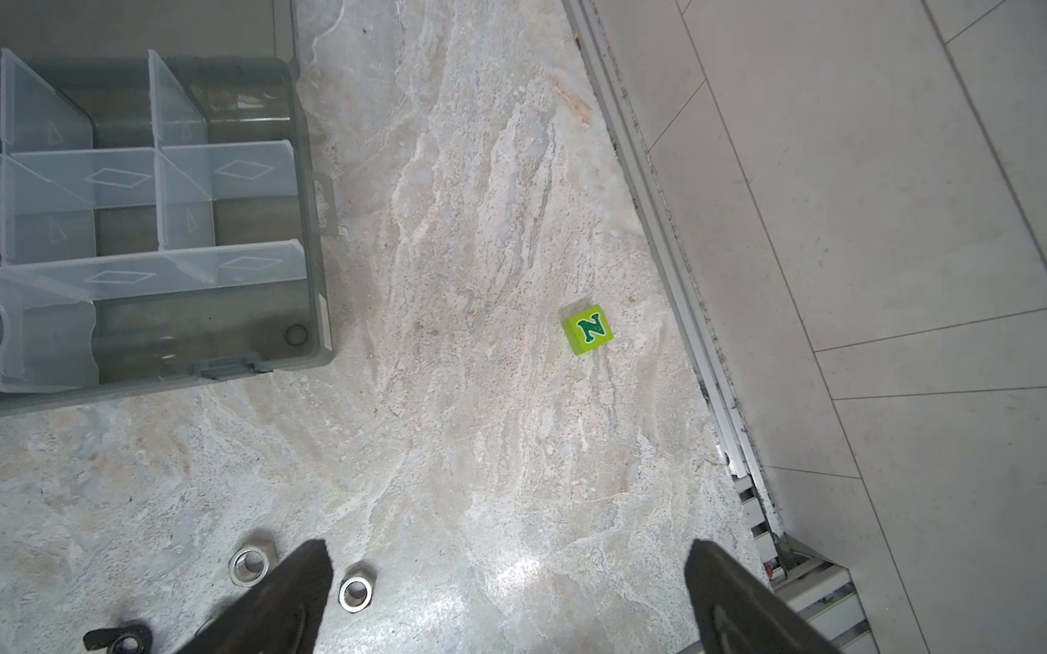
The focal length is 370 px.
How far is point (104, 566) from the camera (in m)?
0.23
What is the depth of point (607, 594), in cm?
28.2
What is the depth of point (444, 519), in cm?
27.1
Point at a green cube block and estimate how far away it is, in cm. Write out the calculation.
Position in the image: (588, 330)
Edges: (567, 339), (607, 321)
Size in the image = √((607 − 567)² + (339 − 321)²) = 44 px
Real size ≈ 3.5 cm
Depth = focal length × real size / size in the image = 370 × 3.5 / 44 = 29.4 cm
